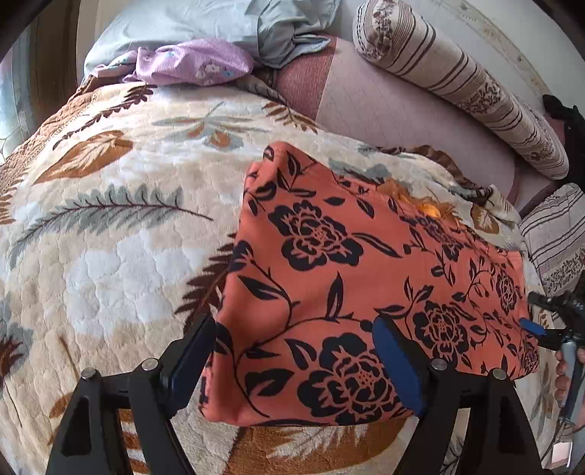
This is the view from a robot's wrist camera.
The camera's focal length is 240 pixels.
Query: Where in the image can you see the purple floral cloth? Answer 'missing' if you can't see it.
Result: [194, 64]
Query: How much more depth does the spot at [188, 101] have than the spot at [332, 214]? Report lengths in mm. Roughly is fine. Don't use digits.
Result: one hundred twenty-two millimetres
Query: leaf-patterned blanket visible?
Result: yes
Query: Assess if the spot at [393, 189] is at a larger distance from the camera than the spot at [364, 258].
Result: yes
